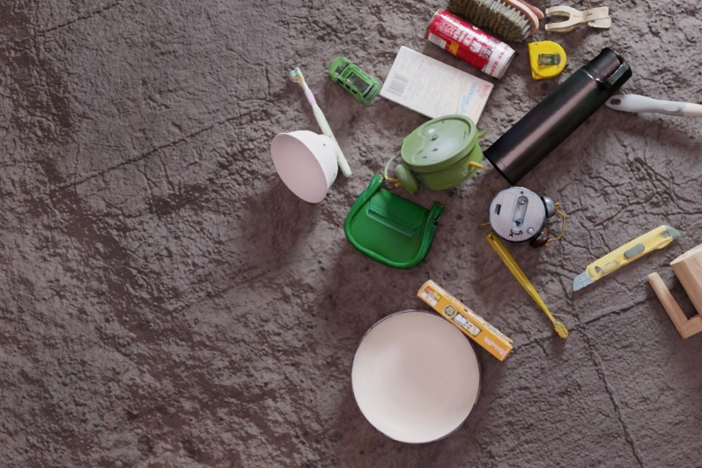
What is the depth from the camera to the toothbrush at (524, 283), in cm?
120.0
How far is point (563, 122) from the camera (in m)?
1.152
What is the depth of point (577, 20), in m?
1.205
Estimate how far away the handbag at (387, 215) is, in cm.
120.3
